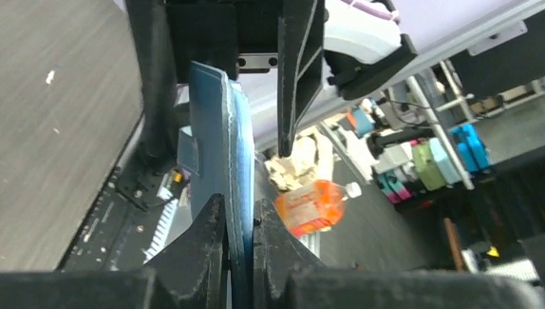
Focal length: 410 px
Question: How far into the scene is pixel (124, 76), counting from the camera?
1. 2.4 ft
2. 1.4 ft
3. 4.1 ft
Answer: 1

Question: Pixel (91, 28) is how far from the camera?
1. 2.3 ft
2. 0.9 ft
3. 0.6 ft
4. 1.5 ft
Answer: 1

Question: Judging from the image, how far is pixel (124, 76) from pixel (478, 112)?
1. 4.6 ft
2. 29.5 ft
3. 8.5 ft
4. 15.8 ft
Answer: 4

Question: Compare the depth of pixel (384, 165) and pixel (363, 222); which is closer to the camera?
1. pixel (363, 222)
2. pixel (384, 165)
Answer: 1

